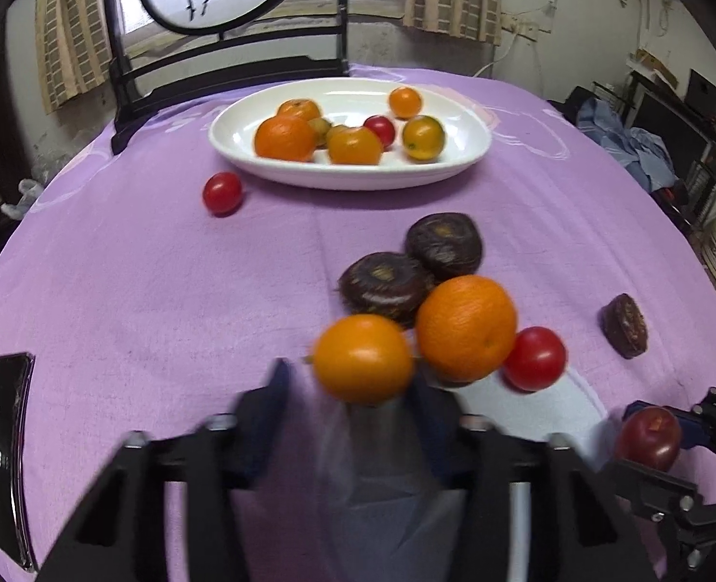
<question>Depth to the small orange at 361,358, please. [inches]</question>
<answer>Roughly 3.9 in from the viewpoint.</answer>
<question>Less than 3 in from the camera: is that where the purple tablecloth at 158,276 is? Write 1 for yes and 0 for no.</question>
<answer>0</answer>
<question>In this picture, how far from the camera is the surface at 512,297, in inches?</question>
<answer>Roughly 6.0 in.</answer>
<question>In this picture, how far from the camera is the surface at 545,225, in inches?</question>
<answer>Depth: 7.7 in.</answer>
